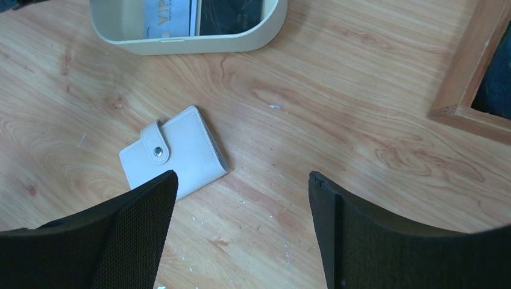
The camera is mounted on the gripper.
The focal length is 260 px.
Q1. From the camera's own point of view, is the card holder at (175, 147) toward its right or left?
(A) right
(B) left
A1. (B)

Q2. If the white credit card at (167, 12) must leave the photo by the nearest side, which way does it travel, right or left?
(A) right
(B) left
A2. (B)

